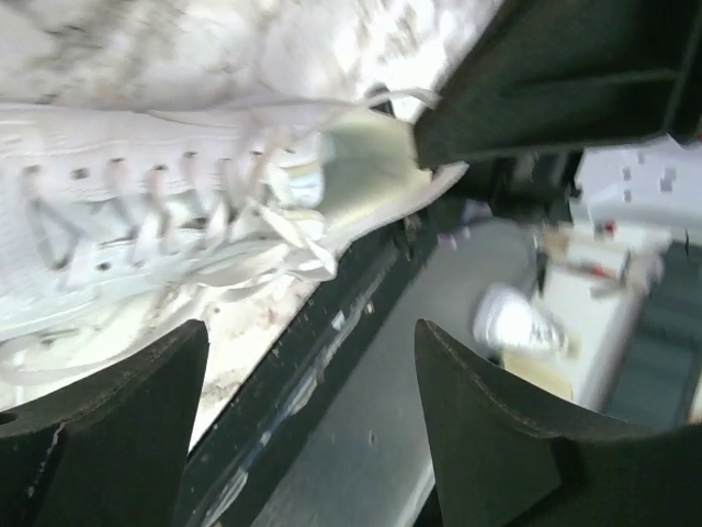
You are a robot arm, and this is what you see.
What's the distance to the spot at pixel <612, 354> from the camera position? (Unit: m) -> It's 2.327 meters away.
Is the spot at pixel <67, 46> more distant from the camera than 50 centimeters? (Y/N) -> N
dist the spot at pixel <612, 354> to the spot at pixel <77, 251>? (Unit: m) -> I'd say 2.588 meters.
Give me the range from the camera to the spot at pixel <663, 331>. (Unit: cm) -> Estimated at 232.7 centimeters.
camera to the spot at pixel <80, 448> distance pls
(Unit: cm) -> It's roughly 7.0 centimeters from the lens.
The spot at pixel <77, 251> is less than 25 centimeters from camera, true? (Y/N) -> Y
